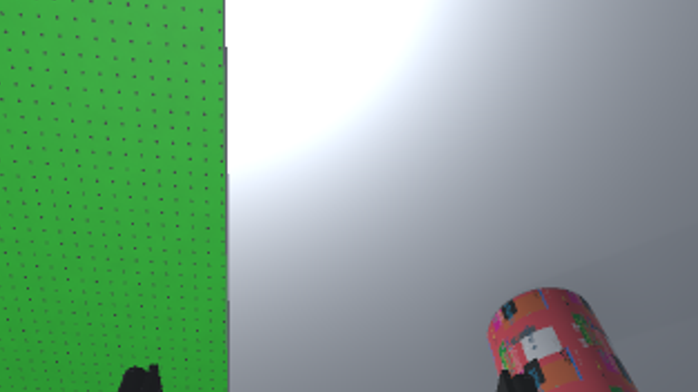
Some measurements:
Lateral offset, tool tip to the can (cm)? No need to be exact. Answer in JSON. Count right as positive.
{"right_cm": 12}
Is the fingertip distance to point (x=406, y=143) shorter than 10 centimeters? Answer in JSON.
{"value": false}
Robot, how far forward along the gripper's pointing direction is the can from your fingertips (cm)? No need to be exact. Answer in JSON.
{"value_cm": 15}
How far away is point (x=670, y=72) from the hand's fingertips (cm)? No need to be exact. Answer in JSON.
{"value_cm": 28}
